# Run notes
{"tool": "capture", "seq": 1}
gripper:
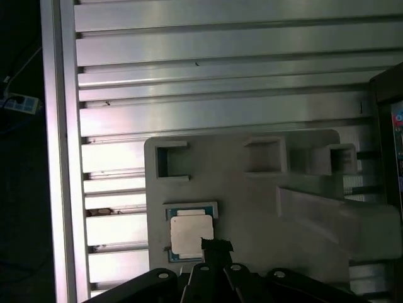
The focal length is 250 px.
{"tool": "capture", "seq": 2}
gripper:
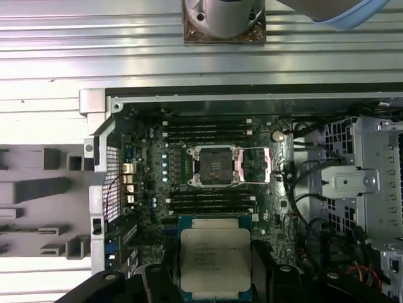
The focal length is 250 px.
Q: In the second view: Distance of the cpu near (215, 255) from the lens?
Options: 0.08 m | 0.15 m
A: 0.15 m
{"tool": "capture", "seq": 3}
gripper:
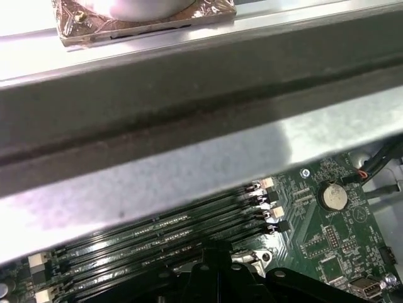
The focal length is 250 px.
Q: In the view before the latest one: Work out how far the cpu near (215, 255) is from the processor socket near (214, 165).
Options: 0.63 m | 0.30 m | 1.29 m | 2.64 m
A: 0.30 m
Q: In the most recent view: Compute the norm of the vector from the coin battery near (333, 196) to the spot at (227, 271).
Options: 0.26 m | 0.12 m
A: 0.12 m
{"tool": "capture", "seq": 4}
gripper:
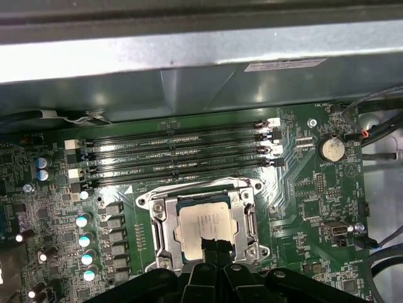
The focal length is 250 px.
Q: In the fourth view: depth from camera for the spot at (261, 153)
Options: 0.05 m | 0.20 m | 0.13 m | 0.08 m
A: 0.20 m
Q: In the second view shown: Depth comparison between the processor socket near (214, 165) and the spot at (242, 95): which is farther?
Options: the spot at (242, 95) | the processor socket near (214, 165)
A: the processor socket near (214, 165)
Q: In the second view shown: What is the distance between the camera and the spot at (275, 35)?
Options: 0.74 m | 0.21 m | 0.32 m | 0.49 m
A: 0.49 m
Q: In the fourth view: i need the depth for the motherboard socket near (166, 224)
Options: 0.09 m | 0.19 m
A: 0.19 m
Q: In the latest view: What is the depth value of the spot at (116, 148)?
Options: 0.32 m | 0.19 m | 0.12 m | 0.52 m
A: 0.19 m
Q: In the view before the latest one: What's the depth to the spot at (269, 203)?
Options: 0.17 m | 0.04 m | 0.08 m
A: 0.17 m
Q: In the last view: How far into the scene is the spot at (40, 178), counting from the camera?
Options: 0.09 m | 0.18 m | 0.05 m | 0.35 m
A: 0.18 m
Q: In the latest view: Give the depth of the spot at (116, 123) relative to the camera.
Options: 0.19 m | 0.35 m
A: 0.19 m
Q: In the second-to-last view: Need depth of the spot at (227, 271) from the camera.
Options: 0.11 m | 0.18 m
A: 0.11 m
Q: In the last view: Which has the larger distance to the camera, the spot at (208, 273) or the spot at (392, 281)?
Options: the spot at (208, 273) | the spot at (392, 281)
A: the spot at (392, 281)
